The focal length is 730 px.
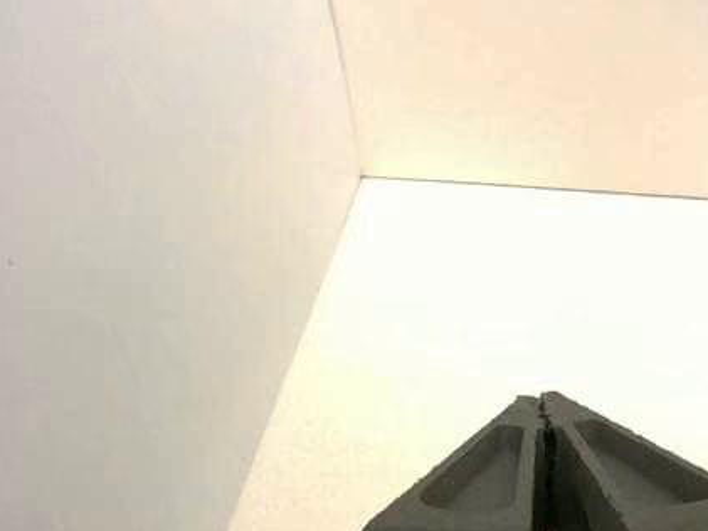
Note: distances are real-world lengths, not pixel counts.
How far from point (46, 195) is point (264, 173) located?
19.4 centimetres

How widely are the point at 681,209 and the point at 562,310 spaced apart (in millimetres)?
154

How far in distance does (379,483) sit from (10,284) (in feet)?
0.84

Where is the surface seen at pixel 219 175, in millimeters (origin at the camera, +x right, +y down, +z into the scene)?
(-76, -52, 453)

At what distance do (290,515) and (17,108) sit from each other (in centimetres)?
28.6

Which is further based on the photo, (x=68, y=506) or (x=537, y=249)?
(x=537, y=249)

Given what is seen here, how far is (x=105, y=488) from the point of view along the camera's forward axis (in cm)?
36.9

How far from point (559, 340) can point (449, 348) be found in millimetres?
81

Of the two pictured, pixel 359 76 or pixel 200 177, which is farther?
pixel 359 76

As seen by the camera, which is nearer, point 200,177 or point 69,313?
point 69,313

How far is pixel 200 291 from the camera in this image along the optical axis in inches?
17.34

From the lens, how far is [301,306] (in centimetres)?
57.1

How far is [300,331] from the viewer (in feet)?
1.88

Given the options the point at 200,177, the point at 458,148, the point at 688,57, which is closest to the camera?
the point at 200,177

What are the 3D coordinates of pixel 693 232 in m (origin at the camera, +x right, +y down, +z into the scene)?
(0.280, -0.028, 0.566)

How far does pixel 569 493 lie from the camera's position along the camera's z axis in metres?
0.11

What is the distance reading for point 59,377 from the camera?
339 mm

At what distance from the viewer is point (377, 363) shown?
0.54m

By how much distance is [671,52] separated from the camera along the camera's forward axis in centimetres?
51.6

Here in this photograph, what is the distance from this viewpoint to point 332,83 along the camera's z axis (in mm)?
606

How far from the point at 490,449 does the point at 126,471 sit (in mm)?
317

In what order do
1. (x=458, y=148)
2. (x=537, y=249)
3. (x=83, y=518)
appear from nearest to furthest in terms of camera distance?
(x=83, y=518)
(x=537, y=249)
(x=458, y=148)

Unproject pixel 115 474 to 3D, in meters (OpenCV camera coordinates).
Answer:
(-0.113, 0.102, 0.375)
